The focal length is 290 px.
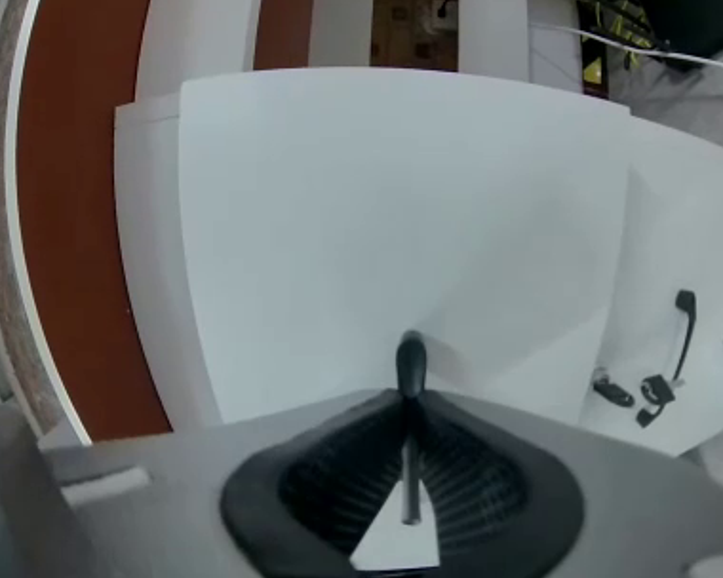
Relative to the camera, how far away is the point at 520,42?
0.398 metres

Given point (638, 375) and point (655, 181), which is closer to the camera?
point (655, 181)

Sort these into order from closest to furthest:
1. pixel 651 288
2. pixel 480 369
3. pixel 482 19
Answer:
1. pixel 480 369
2. pixel 651 288
3. pixel 482 19

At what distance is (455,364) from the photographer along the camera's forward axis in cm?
10.2

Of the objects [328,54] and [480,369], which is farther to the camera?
[328,54]

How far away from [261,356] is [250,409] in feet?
0.093

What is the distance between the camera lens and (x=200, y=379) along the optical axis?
0.176m

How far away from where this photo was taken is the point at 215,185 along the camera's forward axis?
8.9 cm

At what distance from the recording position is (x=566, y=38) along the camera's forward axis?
0.432m

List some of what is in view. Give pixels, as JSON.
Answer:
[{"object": "handle", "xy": [408, 362]}]

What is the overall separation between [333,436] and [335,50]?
62.3 cm

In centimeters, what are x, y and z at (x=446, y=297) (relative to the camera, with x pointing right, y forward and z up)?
(2.8, 9.5, -0.3)

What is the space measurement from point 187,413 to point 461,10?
730 millimetres

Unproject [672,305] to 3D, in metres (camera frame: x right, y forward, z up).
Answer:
(0.202, 0.125, -0.019)

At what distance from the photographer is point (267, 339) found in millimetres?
106

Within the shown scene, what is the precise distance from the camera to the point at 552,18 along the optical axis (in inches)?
16.37

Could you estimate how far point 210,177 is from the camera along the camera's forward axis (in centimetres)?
8.8

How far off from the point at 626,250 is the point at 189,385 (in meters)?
0.279
